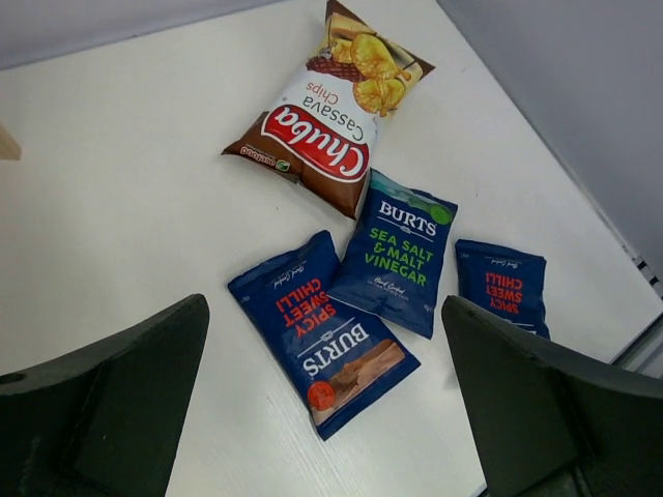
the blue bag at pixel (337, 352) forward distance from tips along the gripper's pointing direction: 121mm
